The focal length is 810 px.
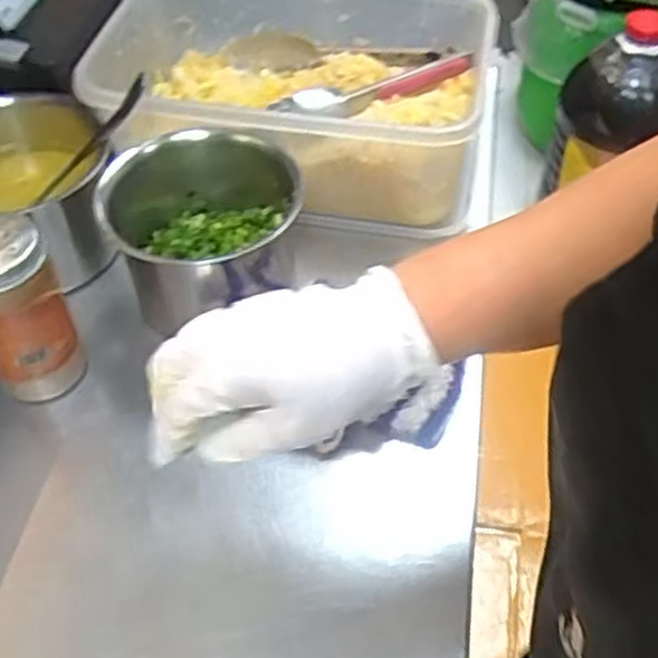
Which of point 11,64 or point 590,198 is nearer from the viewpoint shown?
point 590,198

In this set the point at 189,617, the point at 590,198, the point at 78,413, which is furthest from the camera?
the point at 78,413

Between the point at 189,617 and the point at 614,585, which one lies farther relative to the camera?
the point at 189,617

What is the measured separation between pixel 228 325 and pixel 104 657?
199mm

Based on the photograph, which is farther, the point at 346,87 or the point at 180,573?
the point at 346,87

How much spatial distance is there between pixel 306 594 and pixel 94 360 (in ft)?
0.796

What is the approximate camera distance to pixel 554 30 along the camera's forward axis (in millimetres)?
1602

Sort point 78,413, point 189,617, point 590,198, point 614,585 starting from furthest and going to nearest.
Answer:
point 78,413, point 189,617, point 590,198, point 614,585

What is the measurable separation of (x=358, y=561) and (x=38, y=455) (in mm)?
222

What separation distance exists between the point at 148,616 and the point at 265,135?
1.081 feet

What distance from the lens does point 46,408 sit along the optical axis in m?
0.570

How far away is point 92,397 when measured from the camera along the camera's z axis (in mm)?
583

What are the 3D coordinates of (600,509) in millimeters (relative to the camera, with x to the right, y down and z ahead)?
(72, 48, 214)

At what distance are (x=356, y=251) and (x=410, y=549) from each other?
250 millimetres

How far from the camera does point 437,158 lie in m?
0.581

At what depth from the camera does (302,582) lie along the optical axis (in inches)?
18.96

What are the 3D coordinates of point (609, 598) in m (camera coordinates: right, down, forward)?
(0.070, 0.067, 0.201)

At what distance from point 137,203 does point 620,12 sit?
129.5 cm

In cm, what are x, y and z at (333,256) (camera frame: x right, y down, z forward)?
(0.4, -5.7, 63.8)

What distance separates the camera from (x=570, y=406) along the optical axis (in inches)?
9.56

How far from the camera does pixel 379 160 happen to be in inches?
23.56

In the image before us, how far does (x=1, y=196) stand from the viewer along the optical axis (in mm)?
661

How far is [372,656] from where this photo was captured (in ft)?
1.490
